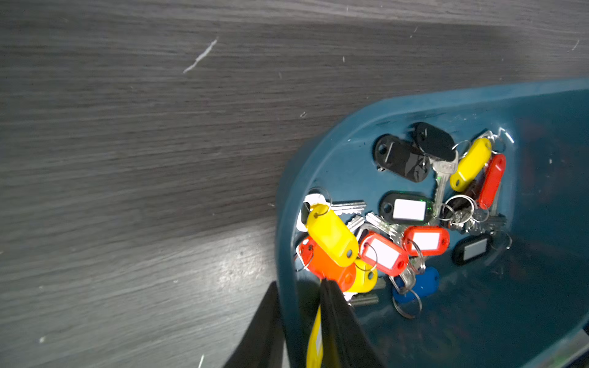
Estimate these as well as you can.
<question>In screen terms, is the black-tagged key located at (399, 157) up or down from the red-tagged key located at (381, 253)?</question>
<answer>up</answer>
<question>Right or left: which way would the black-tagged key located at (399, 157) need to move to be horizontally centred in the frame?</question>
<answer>left</answer>
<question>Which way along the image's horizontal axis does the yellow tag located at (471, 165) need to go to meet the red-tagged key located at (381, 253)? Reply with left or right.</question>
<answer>left</answer>
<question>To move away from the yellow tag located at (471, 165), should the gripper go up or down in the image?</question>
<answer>down</answer>
